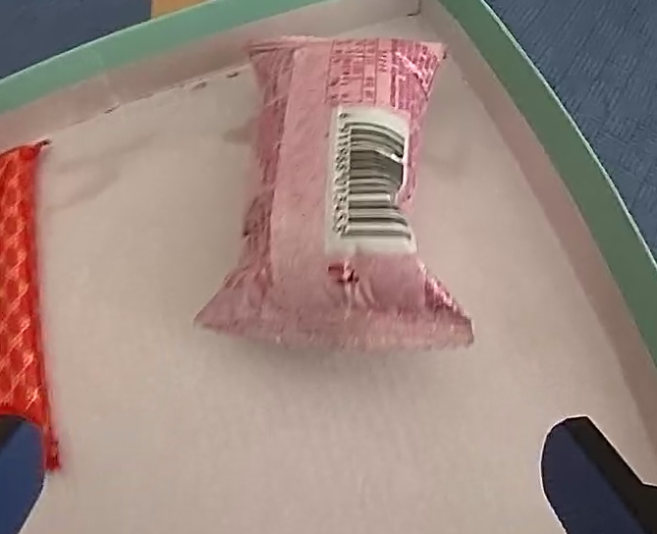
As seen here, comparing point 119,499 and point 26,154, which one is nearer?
point 119,499

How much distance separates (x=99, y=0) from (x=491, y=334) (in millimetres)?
209

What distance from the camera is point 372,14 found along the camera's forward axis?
0.20 metres

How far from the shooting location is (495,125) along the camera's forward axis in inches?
7.41

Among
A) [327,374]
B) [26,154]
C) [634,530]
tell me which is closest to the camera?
[634,530]

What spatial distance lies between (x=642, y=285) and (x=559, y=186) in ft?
0.13

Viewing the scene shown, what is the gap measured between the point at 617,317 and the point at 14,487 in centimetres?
14.9

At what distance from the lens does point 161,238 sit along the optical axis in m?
0.18

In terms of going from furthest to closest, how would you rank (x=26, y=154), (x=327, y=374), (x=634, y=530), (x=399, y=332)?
(x=26, y=154), (x=327, y=374), (x=399, y=332), (x=634, y=530)

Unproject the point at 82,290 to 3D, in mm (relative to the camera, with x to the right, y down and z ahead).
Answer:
(-76, 8, 177)

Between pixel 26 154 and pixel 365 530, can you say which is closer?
pixel 365 530

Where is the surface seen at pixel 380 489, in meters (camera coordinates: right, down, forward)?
(0.014, 0.057, 0.148)

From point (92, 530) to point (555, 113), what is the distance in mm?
174

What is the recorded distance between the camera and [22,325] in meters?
0.16

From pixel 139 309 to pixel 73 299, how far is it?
23 mm

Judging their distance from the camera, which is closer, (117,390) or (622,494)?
(622,494)

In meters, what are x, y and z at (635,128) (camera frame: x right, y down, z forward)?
(0.107, -0.047, 0.187)

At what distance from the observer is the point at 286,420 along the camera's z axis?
0.515ft

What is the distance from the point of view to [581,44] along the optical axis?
0.20 metres

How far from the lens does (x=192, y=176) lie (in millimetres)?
190

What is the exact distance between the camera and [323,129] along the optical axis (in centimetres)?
14.6

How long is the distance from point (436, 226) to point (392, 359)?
42 millimetres

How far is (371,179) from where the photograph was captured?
0.14 metres
